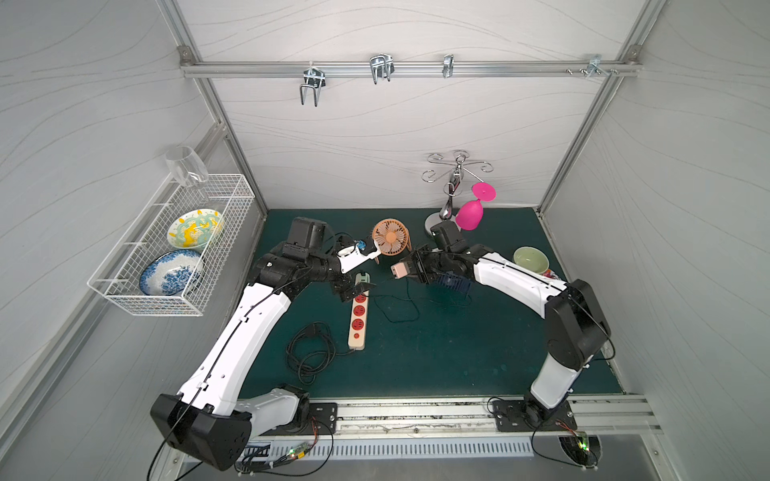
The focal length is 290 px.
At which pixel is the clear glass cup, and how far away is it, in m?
(181, 160), 0.647 m
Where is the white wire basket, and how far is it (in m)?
(173, 258), 0.641 m
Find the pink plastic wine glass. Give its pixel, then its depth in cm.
(469, 215), 99.9 cm
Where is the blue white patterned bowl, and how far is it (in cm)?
(172, 272), 64.5 cm
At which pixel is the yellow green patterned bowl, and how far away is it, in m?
(196, 229), 0.725 m
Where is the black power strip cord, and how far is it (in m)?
(321, 351), 0.840 m
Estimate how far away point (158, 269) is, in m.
0.62
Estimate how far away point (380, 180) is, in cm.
113.1
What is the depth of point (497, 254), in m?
0.65
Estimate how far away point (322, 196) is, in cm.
122.3
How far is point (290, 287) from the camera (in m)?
0.49
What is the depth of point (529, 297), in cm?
54.2
